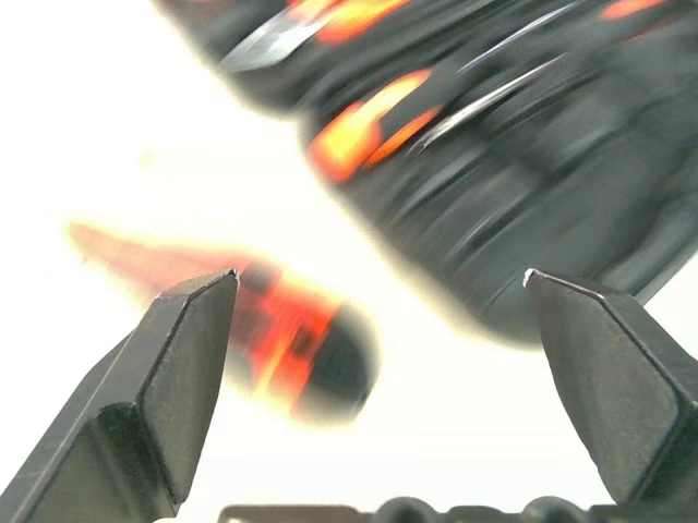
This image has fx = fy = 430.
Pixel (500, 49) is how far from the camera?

21.5 cm

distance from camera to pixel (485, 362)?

14.8 cm

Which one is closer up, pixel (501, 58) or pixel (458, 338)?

pixel (458, 338)

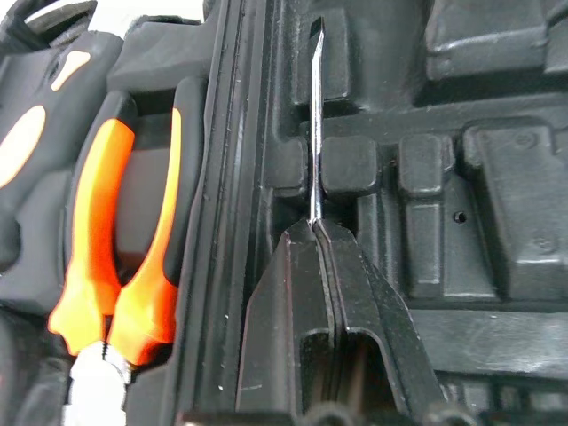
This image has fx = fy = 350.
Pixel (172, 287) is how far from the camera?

10.8 cm

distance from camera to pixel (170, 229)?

11.4 cm

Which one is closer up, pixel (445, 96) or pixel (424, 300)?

pixel (424, 300)

